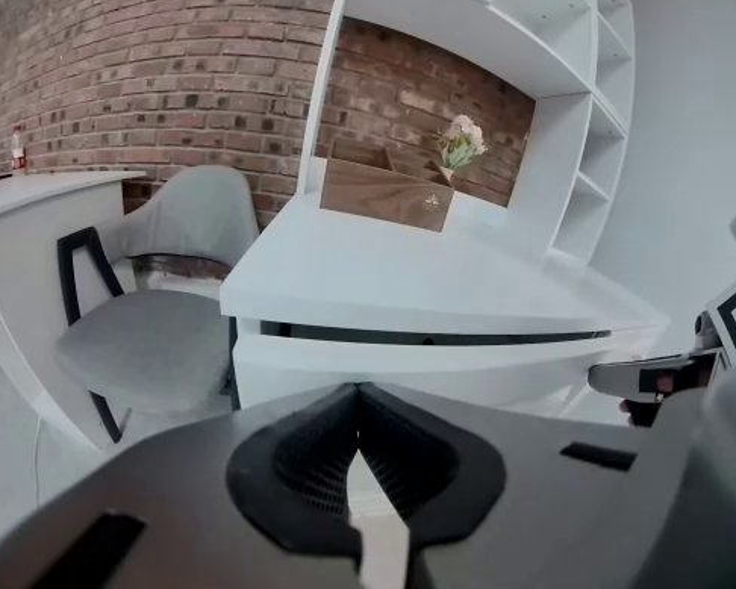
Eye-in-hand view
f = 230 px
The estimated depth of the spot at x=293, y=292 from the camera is 4.4 inches.
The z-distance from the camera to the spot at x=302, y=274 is 4.9 inches.
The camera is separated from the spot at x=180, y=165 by 20.5 inches.
